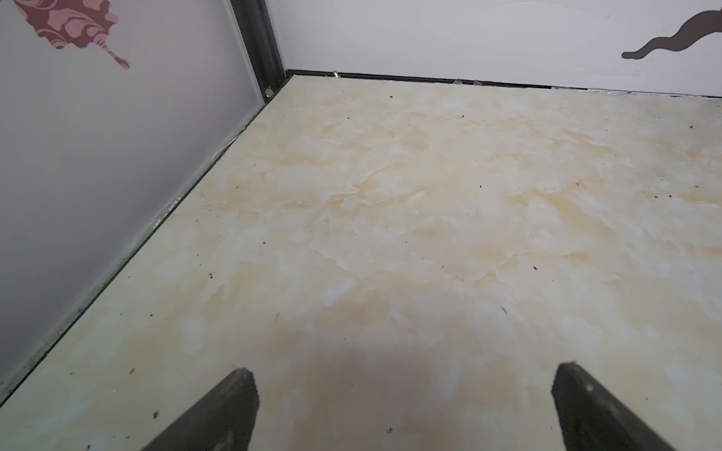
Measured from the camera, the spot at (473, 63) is 39.0cm away.
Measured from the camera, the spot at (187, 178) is 36.8cm away.
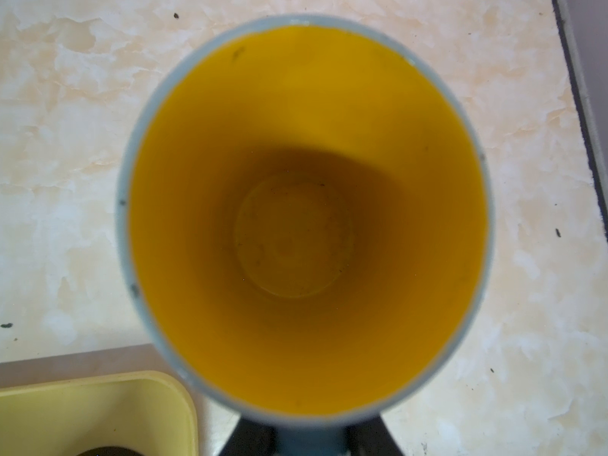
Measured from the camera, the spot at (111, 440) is 17.4cm away.
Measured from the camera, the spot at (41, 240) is 18.5cm away.
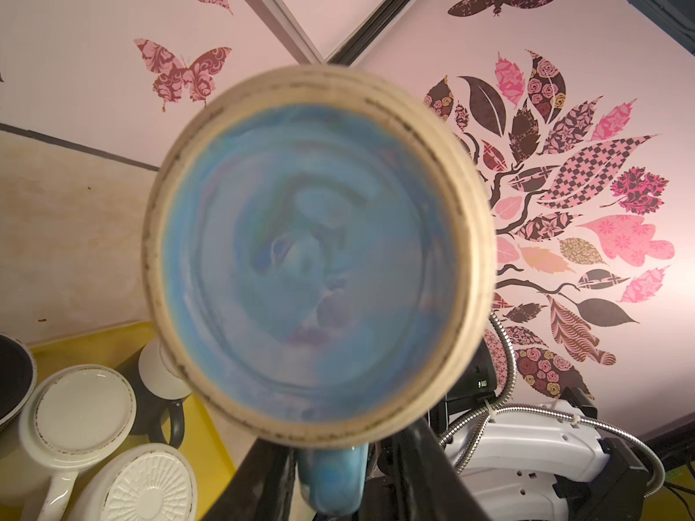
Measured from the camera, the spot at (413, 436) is 7.8cm away.
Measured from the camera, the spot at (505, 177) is 64.9cm away.
